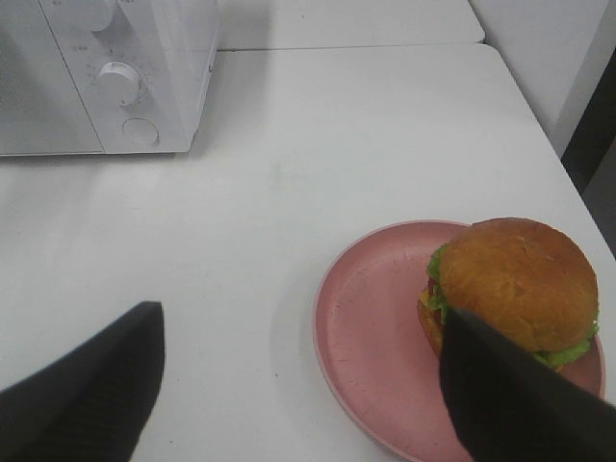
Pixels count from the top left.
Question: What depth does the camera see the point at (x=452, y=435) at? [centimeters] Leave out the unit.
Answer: 32.6

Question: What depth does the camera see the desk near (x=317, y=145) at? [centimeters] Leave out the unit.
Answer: 54.9

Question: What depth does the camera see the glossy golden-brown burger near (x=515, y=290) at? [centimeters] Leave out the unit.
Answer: 29.9

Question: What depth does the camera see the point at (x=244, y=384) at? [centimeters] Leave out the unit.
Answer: 36.3

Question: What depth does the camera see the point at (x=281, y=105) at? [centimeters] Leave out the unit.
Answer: 60.5

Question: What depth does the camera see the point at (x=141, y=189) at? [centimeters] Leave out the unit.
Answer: 51.0

